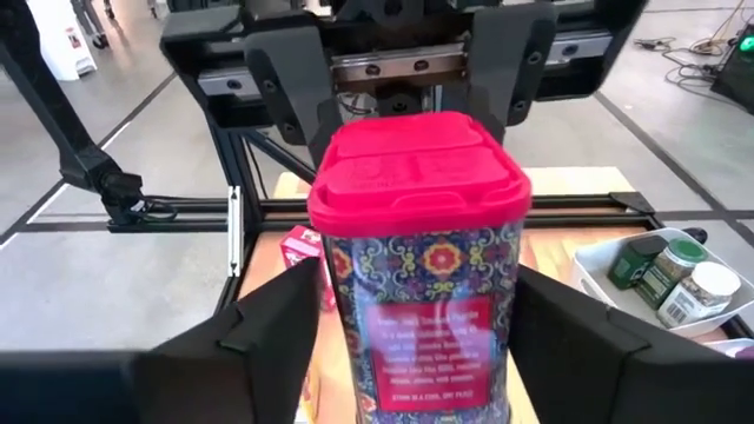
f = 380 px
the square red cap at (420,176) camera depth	8 centimetres
